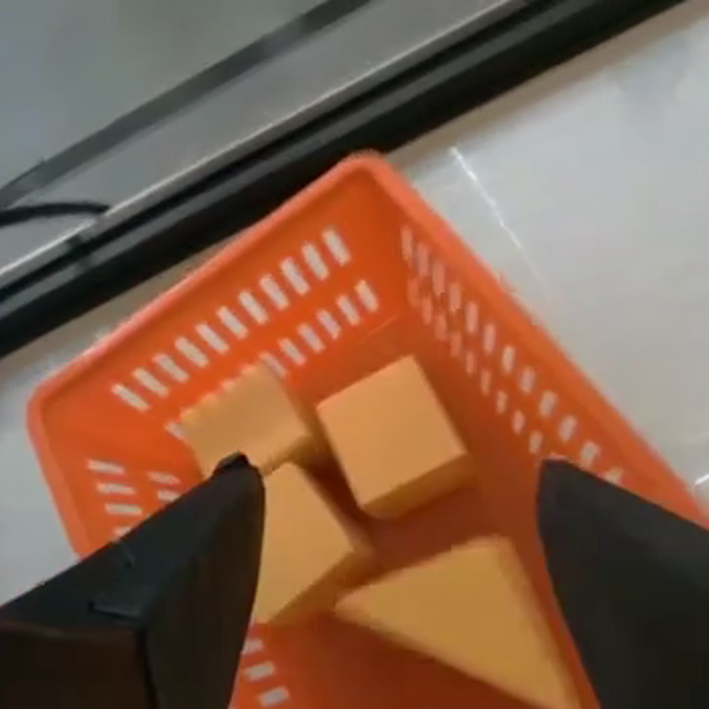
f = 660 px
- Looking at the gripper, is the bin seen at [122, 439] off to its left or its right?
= left
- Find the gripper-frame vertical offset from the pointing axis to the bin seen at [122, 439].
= down 2.7 cm
